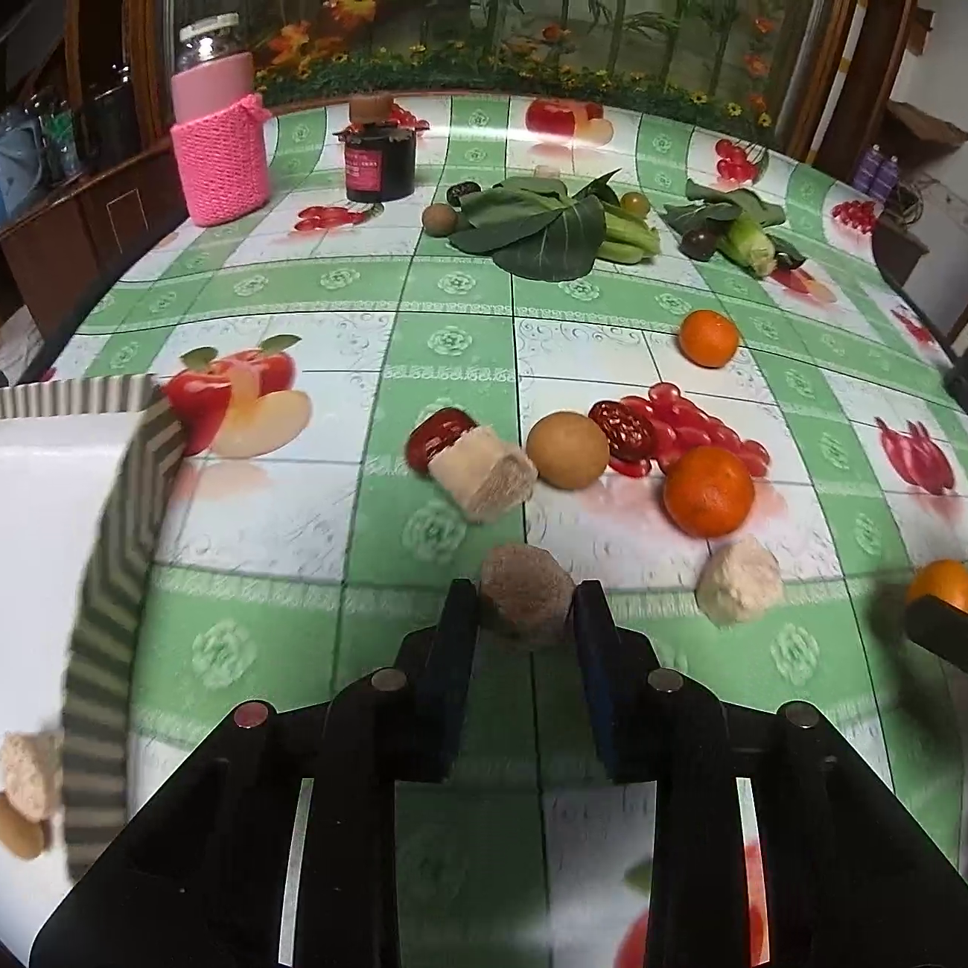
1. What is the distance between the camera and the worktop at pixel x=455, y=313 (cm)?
21.5 cm, roughly.
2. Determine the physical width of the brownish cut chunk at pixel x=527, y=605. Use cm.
Something like 2.3 cm.
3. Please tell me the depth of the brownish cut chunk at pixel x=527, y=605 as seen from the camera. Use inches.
Roughly 4.4 in.
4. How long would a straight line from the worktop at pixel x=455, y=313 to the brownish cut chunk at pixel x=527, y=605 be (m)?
My estimate is 0.159 m.
